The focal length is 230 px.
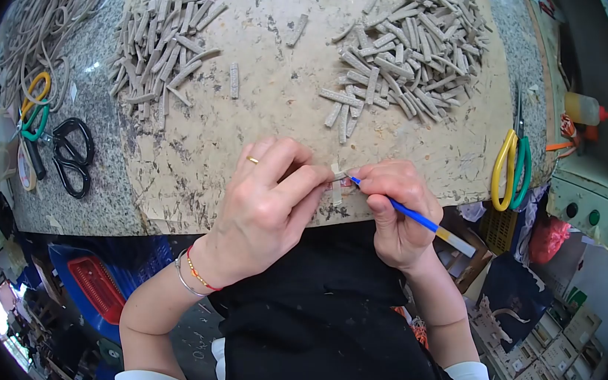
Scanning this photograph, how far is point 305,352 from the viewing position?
146mm

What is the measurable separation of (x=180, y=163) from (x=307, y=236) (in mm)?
193

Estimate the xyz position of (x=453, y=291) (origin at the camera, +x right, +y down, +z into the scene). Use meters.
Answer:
(0.202, 0.141, 0.239)

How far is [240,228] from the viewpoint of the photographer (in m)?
0.151

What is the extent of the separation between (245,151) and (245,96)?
5.2 cm

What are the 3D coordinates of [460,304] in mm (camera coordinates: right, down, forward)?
(229, 170, 245)

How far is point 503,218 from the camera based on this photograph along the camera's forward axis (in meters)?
0.836

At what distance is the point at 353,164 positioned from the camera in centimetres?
20.5

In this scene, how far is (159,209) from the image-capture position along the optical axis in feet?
0.673

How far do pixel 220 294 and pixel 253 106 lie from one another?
0.842 ft

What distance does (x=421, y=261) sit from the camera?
20.7cm

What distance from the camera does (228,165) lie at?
0.198 m

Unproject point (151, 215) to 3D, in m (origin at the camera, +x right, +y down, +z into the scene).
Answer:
(-0.164, 0.029, 0.205)

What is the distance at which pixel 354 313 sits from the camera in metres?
0.224

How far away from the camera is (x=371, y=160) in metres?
0.205

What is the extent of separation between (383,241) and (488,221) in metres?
1.257
